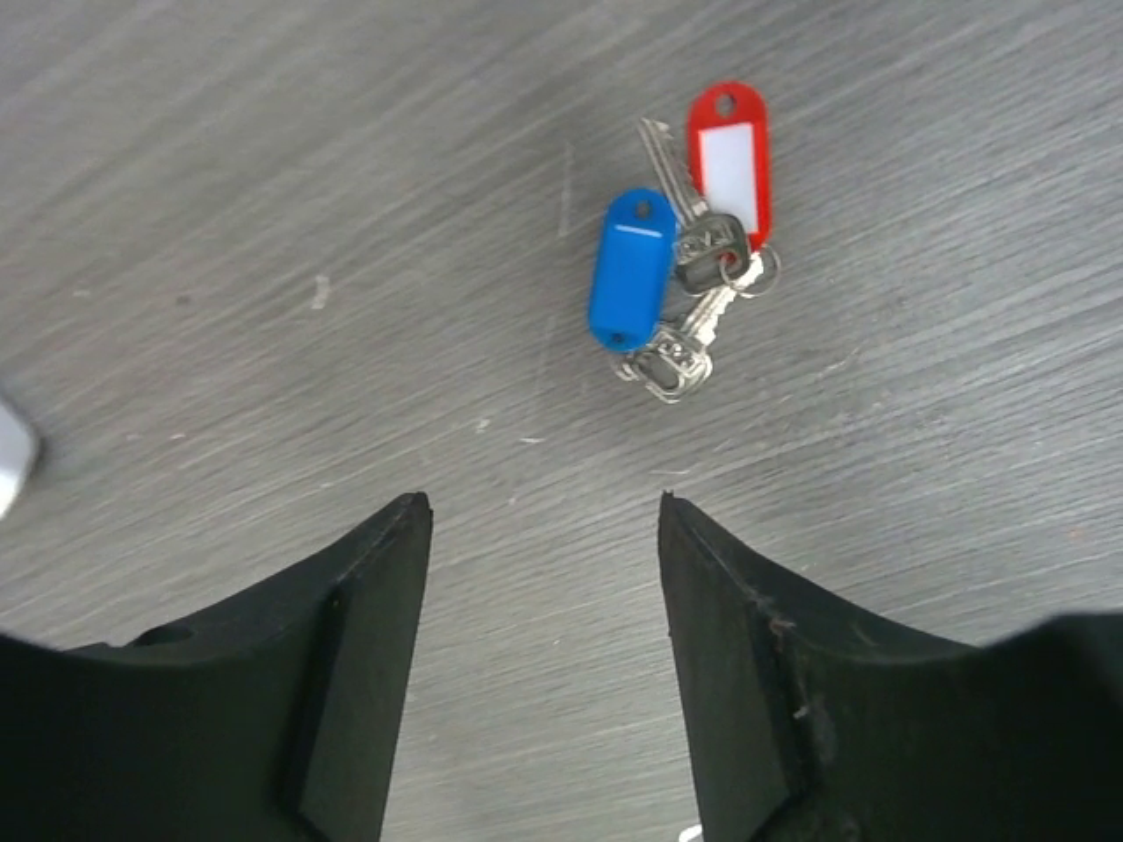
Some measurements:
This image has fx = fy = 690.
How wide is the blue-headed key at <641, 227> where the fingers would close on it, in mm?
Around 22 mm, I'd say.
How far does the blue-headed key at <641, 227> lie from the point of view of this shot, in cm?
Close to 20.3 cm.
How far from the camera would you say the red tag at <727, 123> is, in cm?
Roughly 19.2 cm from the viewpoint.
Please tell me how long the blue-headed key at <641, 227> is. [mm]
Estimated 49 mm.
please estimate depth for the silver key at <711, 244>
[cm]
Roughly 20.1 cm from the viewpoint.
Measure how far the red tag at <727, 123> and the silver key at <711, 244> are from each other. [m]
About 0.033 m.
